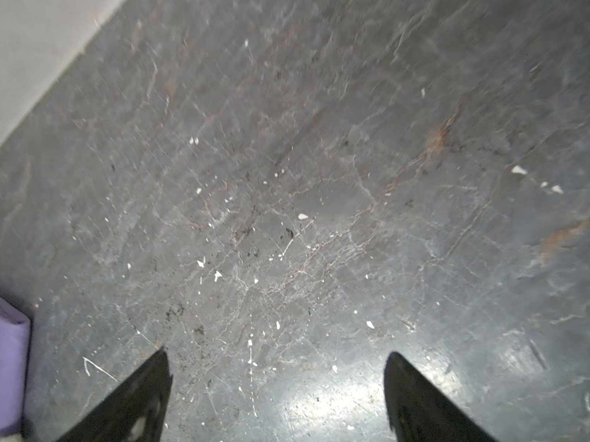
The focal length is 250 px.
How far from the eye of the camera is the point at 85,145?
1.070 ft

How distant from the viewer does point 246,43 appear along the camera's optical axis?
25.3 cm

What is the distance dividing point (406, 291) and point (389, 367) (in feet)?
0.43

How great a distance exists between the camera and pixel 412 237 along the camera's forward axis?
20.8 centimetres

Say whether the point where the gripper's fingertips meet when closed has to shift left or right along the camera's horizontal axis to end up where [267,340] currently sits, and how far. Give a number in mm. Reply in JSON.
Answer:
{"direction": "left", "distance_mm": 21}

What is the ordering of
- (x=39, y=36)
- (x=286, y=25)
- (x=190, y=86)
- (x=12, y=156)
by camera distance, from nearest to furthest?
1. (x=286, y=25)
2. (x=190, y=86)
3. (x=39, y=36)
4. (x=12, y=156)

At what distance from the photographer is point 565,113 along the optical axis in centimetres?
18.2

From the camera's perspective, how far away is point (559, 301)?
0.18 m

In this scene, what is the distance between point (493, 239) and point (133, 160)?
375 millimetres

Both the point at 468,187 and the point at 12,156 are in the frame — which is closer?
the point at 468,187

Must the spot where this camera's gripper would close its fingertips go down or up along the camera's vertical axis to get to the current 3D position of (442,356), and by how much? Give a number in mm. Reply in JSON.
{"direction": "down", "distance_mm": 48}

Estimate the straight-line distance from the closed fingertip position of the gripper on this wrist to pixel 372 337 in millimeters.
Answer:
149

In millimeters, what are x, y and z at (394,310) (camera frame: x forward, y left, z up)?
(212, -81, -69)

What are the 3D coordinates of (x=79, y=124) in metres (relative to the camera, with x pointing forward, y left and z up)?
(0.330, 0.304, 0.128)

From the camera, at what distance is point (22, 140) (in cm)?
37.2

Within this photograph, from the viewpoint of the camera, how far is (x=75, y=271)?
33.3 cm

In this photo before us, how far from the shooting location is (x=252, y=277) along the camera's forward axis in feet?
0.82

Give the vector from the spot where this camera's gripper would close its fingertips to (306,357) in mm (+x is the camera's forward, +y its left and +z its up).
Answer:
(140, -17, -69)

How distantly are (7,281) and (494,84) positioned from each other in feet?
2.27

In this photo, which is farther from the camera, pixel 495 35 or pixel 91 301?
pixel 91 301

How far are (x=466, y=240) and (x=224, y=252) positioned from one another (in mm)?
216

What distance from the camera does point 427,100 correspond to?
205 millimetres

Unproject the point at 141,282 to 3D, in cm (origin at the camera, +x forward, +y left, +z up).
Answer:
(29.5, 19.1, -7.1)

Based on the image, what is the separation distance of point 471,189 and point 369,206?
0.07 metres

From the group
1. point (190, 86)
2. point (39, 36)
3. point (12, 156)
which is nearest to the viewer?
point (190, 86)

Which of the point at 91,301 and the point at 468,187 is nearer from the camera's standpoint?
the point at 468,187

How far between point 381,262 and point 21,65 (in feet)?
1.80
